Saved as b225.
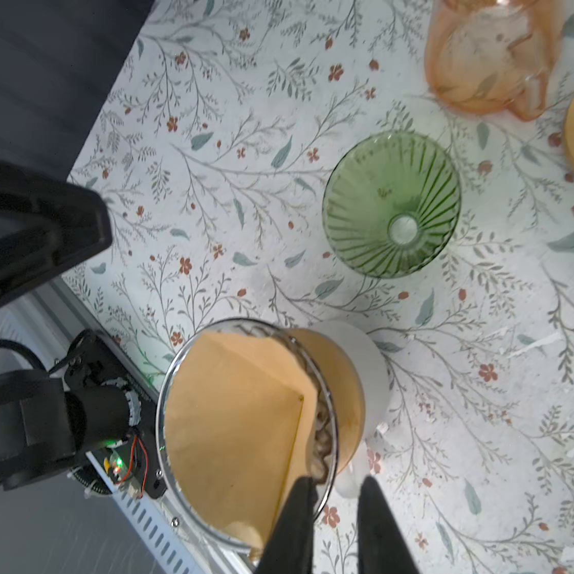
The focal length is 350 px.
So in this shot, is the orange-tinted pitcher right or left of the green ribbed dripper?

right

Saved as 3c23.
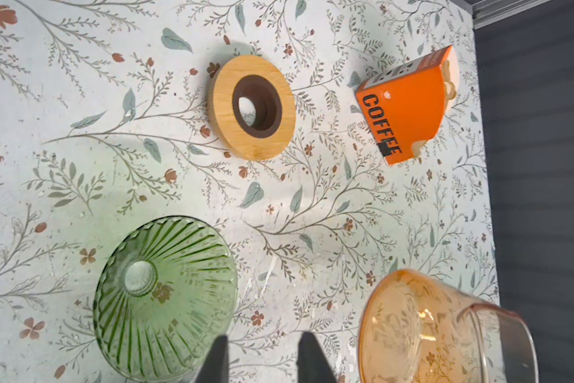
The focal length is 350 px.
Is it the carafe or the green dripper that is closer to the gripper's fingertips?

the carafe

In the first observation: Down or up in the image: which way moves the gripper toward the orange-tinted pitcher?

up

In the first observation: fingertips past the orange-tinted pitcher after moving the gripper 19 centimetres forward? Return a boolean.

false

